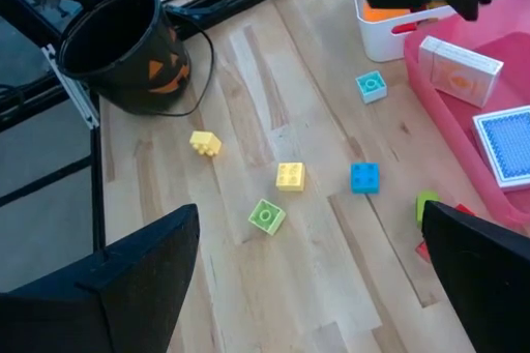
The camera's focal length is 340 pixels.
Query: If you want to line up with the white card box seen at <463, 72>, is it a left or a right move?
Result: right
Query: How much up-down offset separates the white card box seen at <463, 72> from the TCP's approach line in the tool frame?
Result: up by 1.7 cm
Query: Question for the scene: gripper goes 21 cm ahead in its facing direction — is the white card box seen at <463, 72> still beyond it? True or false?
Result: true
